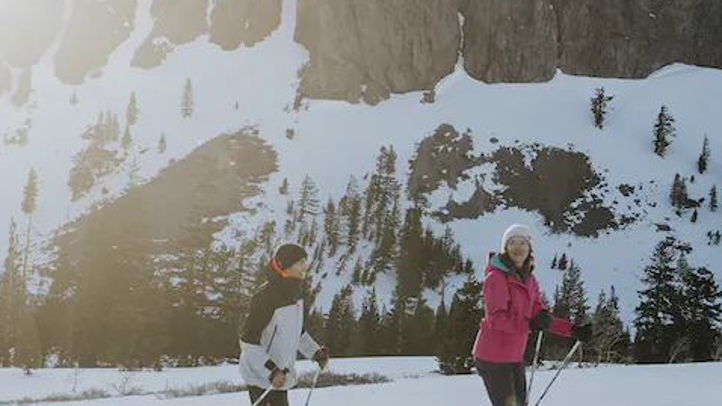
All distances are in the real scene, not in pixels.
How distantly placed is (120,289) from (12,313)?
7.21 metres

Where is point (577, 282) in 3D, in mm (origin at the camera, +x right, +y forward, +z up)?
(17710, 70350, -6513)

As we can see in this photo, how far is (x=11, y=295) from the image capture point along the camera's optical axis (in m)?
47.9

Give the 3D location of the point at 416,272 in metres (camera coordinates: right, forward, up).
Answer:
(5.11, 80.13, -6.54)

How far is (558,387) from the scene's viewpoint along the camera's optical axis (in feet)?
53.0

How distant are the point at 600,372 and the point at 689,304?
28.3m

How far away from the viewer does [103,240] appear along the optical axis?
1620 inches

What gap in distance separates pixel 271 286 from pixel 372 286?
70711 mm

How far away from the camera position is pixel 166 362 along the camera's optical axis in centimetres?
4018

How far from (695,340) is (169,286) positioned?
1057 inches

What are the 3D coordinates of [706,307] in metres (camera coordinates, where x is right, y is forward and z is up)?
(17.31, 43.57, -5.20)

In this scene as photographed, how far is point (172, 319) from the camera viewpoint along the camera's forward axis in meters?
43.5

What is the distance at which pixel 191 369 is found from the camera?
28.2 metres

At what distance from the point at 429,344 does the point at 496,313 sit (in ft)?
148

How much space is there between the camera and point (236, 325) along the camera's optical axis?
4547 cm

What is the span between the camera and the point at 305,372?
78.7 ft

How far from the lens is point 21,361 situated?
36.5 m

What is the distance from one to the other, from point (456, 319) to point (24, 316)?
22.3 meters
